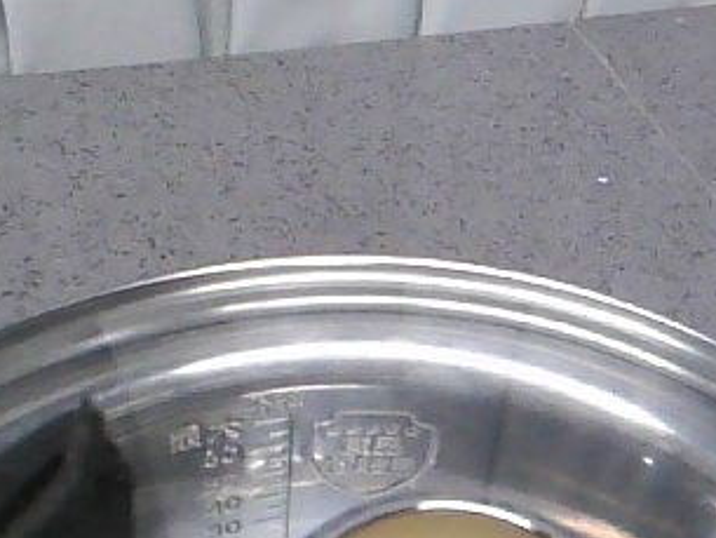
the surface at <123, 318> depth estimate (mm): 228
the surface at <120, 85> range from camera (mm): 518
the surface at <646, 186> depth from viewpoint (mm): 494
